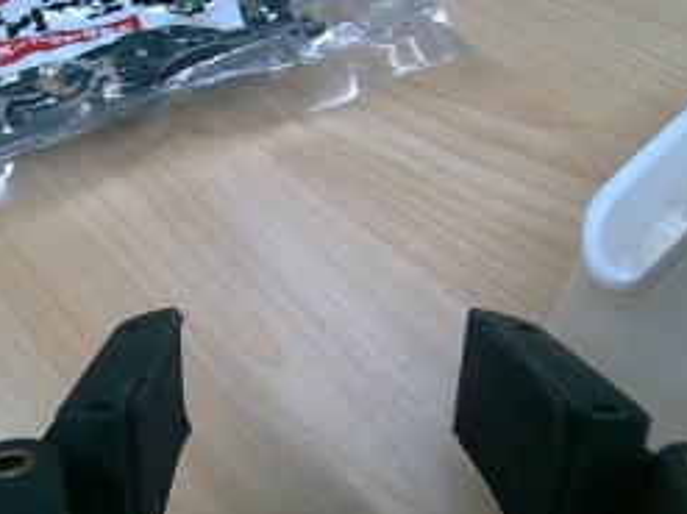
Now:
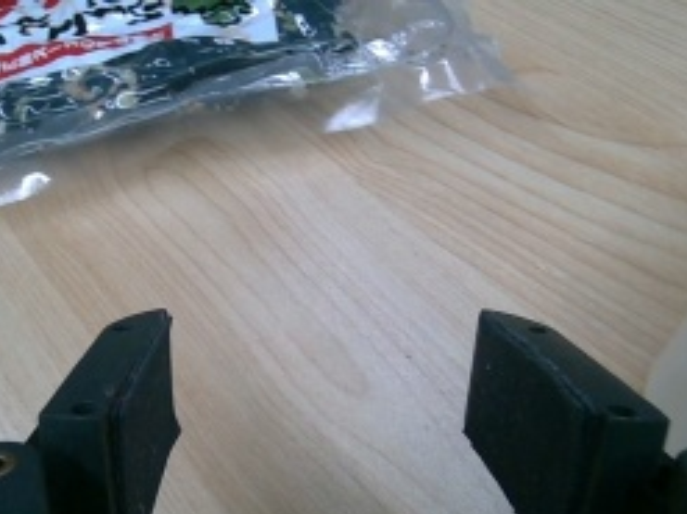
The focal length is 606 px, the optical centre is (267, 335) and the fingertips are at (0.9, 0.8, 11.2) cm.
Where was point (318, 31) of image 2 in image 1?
[279, 16]
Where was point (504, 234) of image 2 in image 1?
[416, 210]
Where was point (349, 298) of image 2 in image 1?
[269, 276]
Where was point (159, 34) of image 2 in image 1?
[127, 26]
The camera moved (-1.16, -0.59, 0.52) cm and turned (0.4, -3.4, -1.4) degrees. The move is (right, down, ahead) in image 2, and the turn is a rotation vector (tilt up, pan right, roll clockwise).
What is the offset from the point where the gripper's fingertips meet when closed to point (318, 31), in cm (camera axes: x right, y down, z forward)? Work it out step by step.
Same point in image 1: (279, 16)
Lens distortion: small
Without the rotation = (279, 16) rotated by (-0.4, 3.4, 1.4) degrees = (323, 21)
Parallax in y = 21 - 31 = -10 px
Pixels from centre = 21 - 335 = -314 px
Depth = (focal length * move down - pixels from centre * move ahead) / parallax = (606 * (-0.59) - (-314) * 0.52) / (-10) = (-357.54 - (-163.28)) / (-10) = -194.26 / (-10) = 19.4 cm
Right of the camera = (x - centre x) * depth / focal length = (318 - 267) * 19.4 / 606 = 1.6 cm
Down from the camera = (y - centre y) * depth / focal length = (31 - 335) * 19.4 / 606 = -9.7 cm
Offset = (right, down, depth) - fingertips = (1.6, -9.7, 19.4) - (0.9, 0.8, 11.2) = (0.7, -10.5, 8.2) cm
Would the fingertips close on that exact spot? no
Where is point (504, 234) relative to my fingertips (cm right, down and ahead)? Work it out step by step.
Same point in image 1: (416, 210)
Lens distortion: small
Without the rotation = (416, 210) rotated by (-0.4, 3.4, 1.4) degrees = (458, 217)
Parallax in x = 458 - 504 = -46 px
Pixels from centre = 458 - 267 = 191 px
Depth = (focal length * move right - pixels from centre * move ahead) / parallax = (606 * (-1.16) - 191 * 0.52) / (-46) = (-702.96 - 99.32) / (-46) = -802.28 / (-46) = 17.4 cm
Right of the camera = (x - centre x) * depth / focal length = (504 - 267) * 17.4 / 606 = 6.8 cm
Down from the camera = (y - centre y) * depth / focal length = (234 - 335) * 17.4 / 606 = -2.9 cm
Offset = (right, down, depth) - fingertips = (6.8, -2.9, 17.4) - (0.9, 0.8, 11.2) = (5.9, -3.7, 6.2) cm
Would the fingertips close on that exact spot? no
